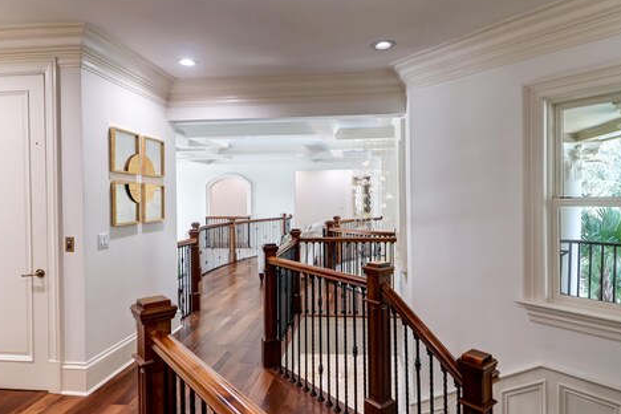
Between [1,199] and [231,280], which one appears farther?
[231,280]

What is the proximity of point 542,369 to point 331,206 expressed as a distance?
8.16m

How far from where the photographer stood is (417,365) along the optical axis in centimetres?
214

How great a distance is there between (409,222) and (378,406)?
165 cm

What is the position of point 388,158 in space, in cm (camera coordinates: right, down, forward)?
(106, -66, 514)

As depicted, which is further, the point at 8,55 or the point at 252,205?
the point at 252,205

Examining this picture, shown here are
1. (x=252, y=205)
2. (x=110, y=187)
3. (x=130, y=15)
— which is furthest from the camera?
(x=252, y=205)

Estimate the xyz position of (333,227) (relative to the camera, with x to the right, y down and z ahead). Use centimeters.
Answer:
(44, 38, 715)

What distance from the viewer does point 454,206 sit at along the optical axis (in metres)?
3.00

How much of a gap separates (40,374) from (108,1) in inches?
99.6

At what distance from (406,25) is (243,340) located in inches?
123

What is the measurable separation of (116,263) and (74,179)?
72cm

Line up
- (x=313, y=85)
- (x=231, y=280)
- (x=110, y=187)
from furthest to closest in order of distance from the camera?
(x=231, y=280), (x=313, y=85), (x=110, y=187)

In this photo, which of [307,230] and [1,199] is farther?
[307,230]

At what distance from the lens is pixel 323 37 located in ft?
9.22

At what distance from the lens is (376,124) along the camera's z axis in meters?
5.72

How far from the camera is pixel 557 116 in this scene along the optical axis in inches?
101

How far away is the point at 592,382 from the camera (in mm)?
2324

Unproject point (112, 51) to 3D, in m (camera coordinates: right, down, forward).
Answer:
(-1.47, -1.16, 2.88)

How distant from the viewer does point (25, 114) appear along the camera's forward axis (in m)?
2.72

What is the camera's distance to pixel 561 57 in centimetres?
244

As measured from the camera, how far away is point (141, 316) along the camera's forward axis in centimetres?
140

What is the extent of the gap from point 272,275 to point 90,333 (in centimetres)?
136
